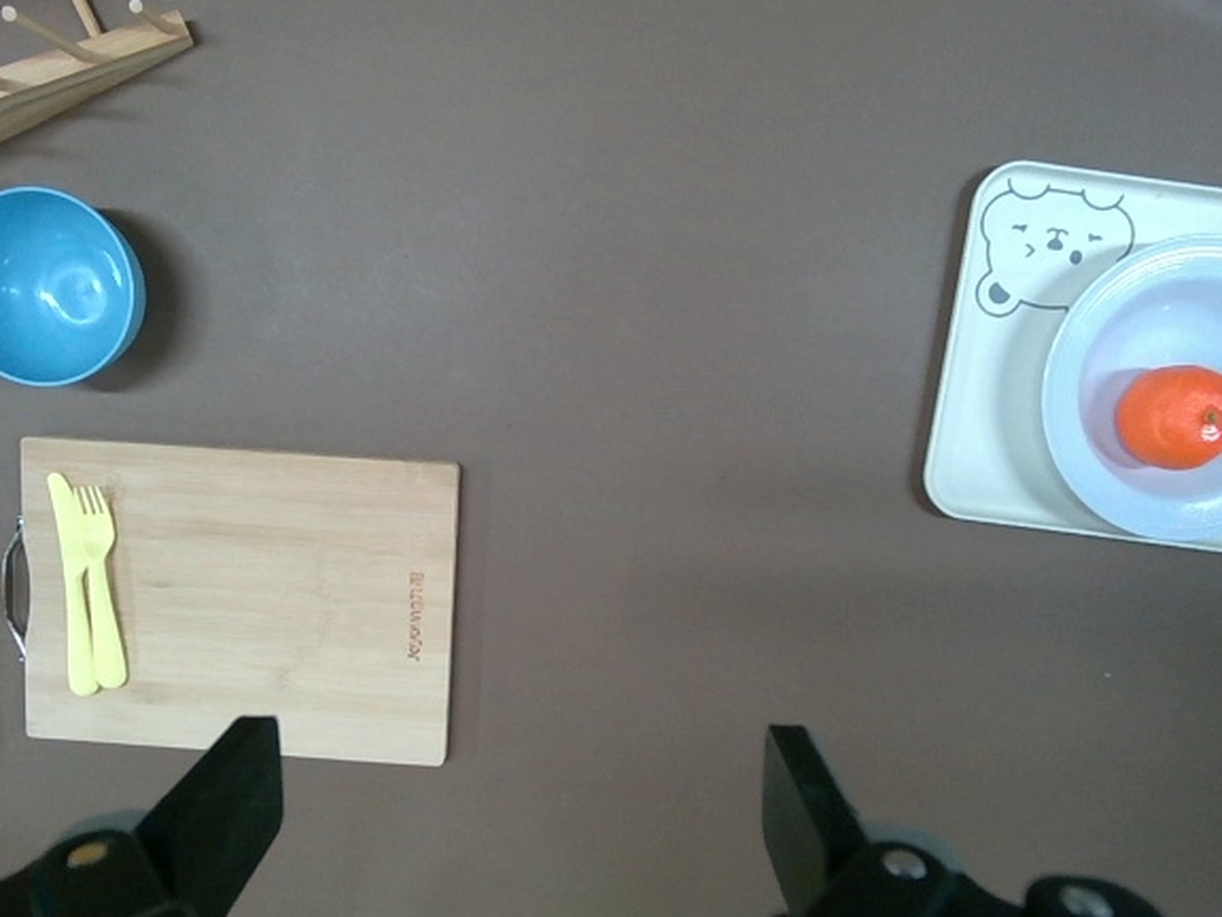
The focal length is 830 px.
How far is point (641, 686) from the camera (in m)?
0.647
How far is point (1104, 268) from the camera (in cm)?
60.9
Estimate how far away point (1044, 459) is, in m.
0.621
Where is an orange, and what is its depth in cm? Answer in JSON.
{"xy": [1178, 417], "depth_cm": 55.9}
